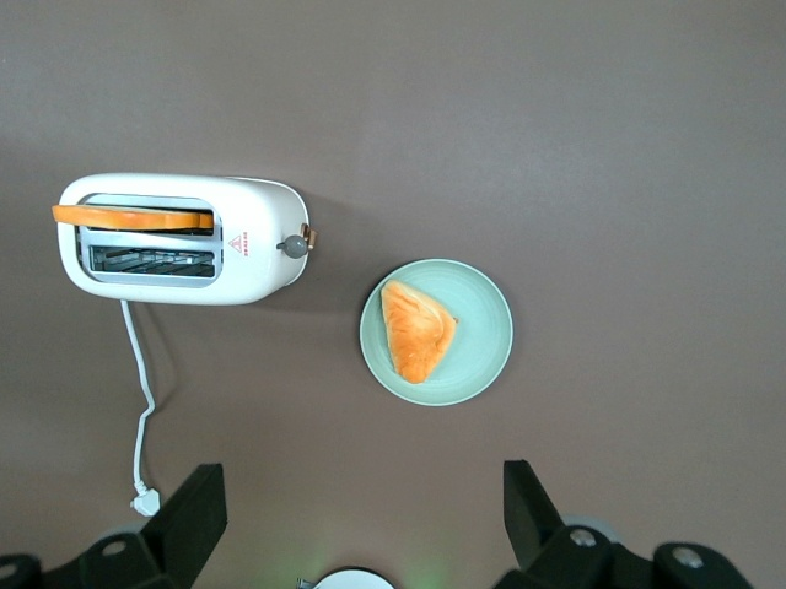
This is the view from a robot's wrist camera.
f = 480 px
Prompt: In the camera's view, which way would the toaster located at (264, 263) need to slide to line up with the bread located at (133, 217): right or left?
Response: Left

Prompt: Were the bread located at (133, 217) and the toaster located at (264, 263) swapped, would the camera then see the bread located at (133, 217) to the left or right of the toaster located at (264, 263)?
Response: Right

